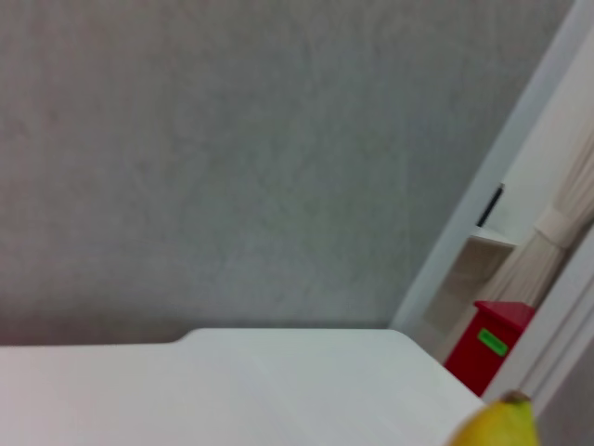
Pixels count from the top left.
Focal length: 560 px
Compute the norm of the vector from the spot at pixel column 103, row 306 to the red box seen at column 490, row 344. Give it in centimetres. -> 120.1
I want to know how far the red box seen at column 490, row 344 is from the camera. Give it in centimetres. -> 148.1
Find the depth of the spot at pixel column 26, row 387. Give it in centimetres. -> 41.5
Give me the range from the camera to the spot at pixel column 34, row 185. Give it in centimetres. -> 43.3
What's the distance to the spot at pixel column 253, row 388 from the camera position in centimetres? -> 53.5
